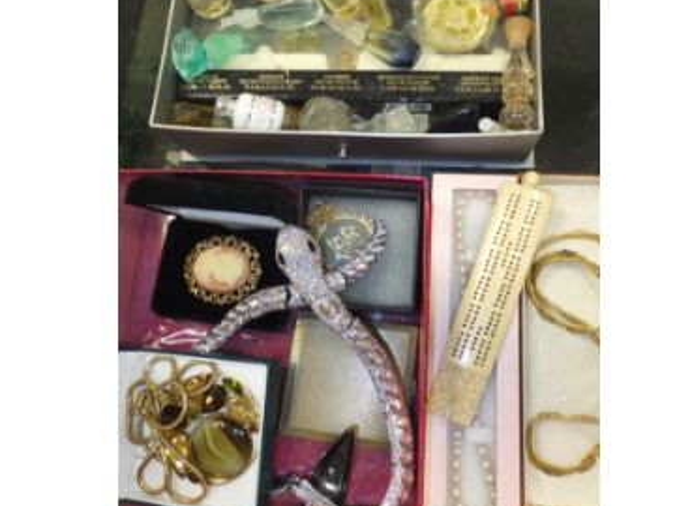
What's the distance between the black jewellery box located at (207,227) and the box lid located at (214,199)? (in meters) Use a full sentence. The vector from the black jewellery box located at (207,227) to the box lid located at (214,199) has a length of 0.064m.
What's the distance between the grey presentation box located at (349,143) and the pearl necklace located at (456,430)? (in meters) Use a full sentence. The vector from the grey presentation box located at (349,143) to the pearl necklace located at (456,430) has a length of 0.209m.
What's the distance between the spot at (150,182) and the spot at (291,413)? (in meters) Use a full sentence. The vector from the spot at (150,182) to the spot at (291,413) has a length of 0.184m.
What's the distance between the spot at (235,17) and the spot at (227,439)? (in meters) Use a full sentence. The vector from the spot at (235,17) to the spot at (227,439) has a length of 0.320m.
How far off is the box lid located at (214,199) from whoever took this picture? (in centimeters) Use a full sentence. The z-distance from the camera to the box lid located at (214,199) is 51.7cm.
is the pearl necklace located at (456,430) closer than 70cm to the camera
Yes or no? Yes
